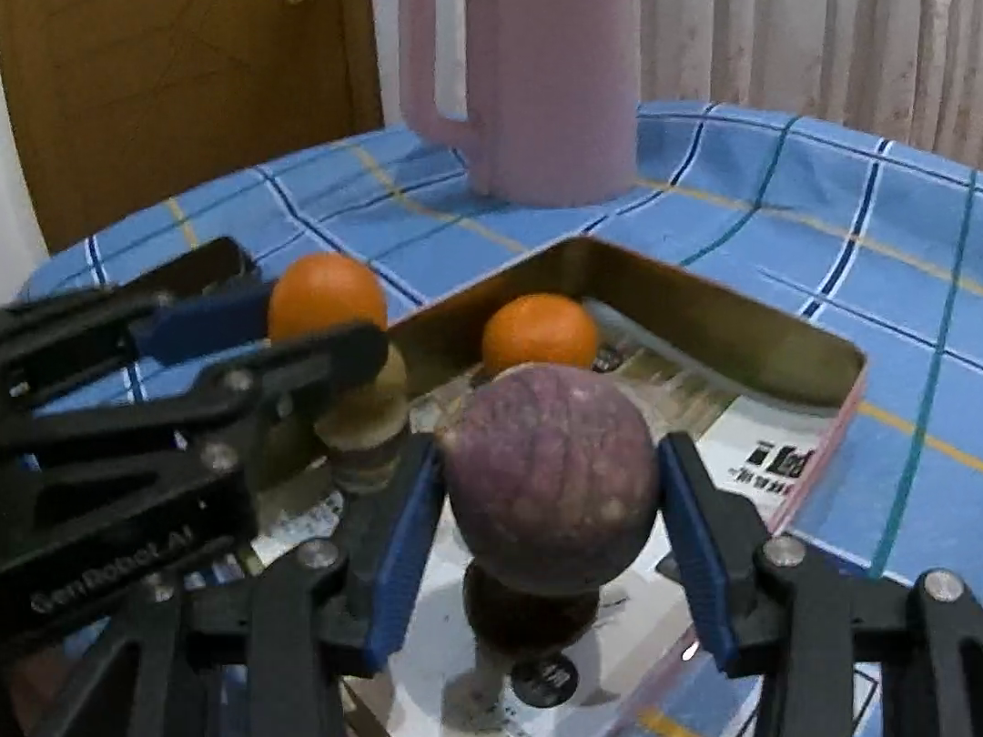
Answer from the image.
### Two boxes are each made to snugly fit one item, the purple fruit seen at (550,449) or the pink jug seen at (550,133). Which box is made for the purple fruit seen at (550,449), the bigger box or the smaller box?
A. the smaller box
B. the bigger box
A

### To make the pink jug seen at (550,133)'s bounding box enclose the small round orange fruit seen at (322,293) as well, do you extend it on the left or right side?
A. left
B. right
A

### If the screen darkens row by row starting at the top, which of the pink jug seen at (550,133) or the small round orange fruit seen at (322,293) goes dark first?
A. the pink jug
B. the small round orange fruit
A

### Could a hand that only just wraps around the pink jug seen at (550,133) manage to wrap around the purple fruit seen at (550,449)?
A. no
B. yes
B

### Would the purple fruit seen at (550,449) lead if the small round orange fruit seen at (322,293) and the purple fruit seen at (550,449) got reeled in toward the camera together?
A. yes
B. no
A

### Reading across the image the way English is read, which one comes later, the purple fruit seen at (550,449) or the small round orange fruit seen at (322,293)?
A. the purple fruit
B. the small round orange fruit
A

